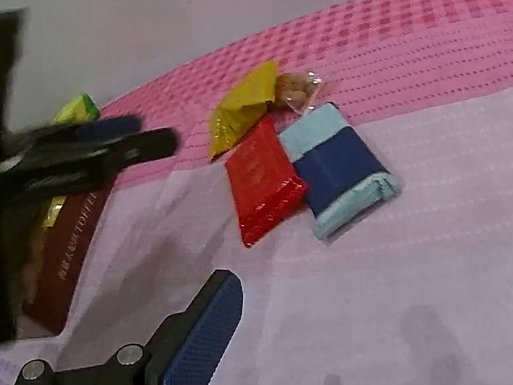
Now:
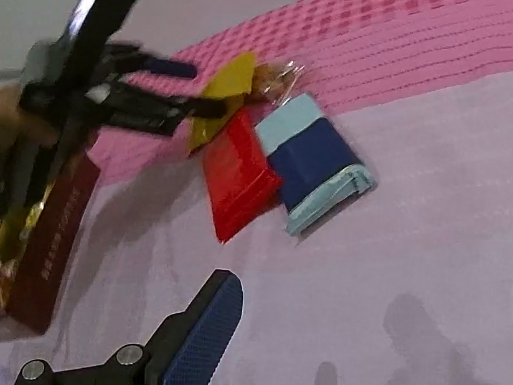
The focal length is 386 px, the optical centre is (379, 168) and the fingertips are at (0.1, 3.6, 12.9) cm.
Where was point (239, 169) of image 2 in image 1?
[264, 175]
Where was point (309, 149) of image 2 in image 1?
[335, 157]
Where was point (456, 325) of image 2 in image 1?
[471, 328]
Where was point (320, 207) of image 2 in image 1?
[346, 213]
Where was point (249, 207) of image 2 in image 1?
[275, 213]
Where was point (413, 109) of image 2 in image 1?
[435, 120]
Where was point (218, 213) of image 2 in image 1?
[243, 218]
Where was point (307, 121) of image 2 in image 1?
[332, 129]
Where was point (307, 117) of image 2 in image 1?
[332, 126]
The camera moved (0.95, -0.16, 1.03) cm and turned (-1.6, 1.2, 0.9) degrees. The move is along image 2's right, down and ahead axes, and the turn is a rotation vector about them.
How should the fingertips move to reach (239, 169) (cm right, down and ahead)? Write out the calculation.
Same point in image 1: (264, 175)
Lens distortion: too large to triangulate
Depth ≈ 25.5 cm
Right of the camera ≈ -9.7 cm
Down from the camera ≈ 0.0 cm
Offset = (right, down, depth) − fingertips = (-9.7, 0.0, 25.5) − (0.1, 3.6, 12.9) = (-9.8, -3.6, 12.6) cm
If I closed now, would that point be between the fingertips? no
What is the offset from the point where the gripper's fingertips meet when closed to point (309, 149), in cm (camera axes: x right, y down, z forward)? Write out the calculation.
Same point in image 1: (335, 157)
Lens distortion: small
Without the rotation = (335, 157) rotated by (1.6, -1.2, -0.9) degrees = (326, 147)
Shift in x = 326 − 309 = 17 px
Pixels from centre = 326 − 379 = -53 px
Depth = (focal length × move right − pixels from centre × move ahead) / shift = (386 × 0.95 − (-53) × 1.03) / 17 = (366.7 − (-54.59)) / 17 = 421.29 / 17 = 24.8 cm
Right of the camera = (x − centre x) × depth / focal length = (309 − 379) × 24.8 / 386 = -4.5 cm
Down from the camera = (y − centre y) × depth / focal length = (149 − 168) × 24.8 / 386 = -1.2 cm
Offset = (right, down, depth) − fingertips = (-4.5, -1.2, 24.8) − (0.1, 3.6, 12.9) = (-4.6, -4.8, 11.9) cm
If I closed now, would that point be between the fingertips? no
